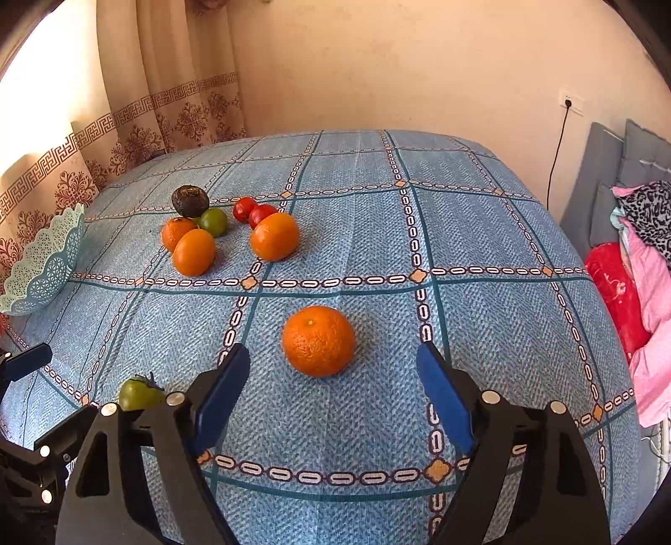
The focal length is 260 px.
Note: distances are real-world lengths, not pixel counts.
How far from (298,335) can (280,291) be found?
0.065 meters

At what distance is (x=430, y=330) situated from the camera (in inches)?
5.83

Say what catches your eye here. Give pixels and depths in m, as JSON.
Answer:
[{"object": "blue patterned cloth", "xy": [482, 234], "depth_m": 0.202}, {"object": "lone orange", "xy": [318, 339], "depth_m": 0.122}]

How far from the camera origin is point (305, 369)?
0.410 ft

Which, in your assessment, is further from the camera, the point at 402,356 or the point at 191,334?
the point at 191,334

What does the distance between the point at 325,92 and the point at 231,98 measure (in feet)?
1.331

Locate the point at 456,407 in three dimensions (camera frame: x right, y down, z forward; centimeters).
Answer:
(4.0, 4.2, 6.9)

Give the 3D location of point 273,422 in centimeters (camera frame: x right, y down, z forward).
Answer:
(-3.2, 7.9, 12.2)

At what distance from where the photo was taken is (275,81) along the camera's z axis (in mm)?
836

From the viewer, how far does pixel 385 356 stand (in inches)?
5.61

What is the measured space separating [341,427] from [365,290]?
0.303 ft

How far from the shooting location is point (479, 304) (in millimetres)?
153

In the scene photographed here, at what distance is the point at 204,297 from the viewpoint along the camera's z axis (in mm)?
185

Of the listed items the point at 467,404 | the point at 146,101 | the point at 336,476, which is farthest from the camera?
the point at 146,101

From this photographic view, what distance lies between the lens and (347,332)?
0.128 metres

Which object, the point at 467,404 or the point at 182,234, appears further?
the point at 182,234

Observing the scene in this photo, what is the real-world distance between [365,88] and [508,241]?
954mm

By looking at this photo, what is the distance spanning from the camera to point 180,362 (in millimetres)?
148
